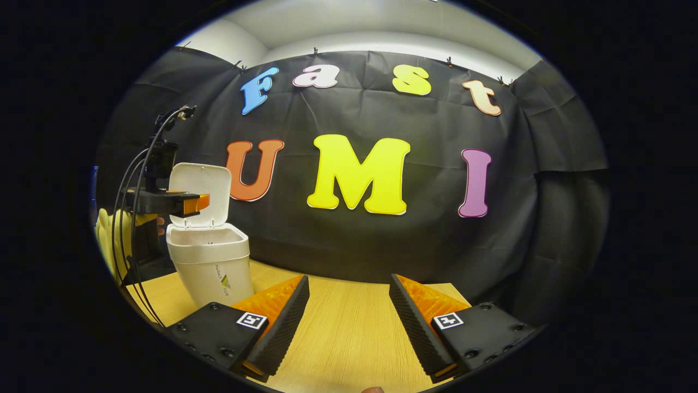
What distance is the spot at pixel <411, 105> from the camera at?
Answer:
62.4 cm
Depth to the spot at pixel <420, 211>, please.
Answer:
61.1 cm
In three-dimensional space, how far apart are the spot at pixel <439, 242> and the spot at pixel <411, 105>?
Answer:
66.0 cm
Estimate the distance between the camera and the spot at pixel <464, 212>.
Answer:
58.3 cm
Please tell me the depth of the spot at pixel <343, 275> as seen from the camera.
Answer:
67.0 cm
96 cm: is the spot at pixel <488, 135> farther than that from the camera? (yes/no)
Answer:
no
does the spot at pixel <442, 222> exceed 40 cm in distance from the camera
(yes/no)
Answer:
yes
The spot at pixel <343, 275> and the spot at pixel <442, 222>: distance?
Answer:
46.8 cm
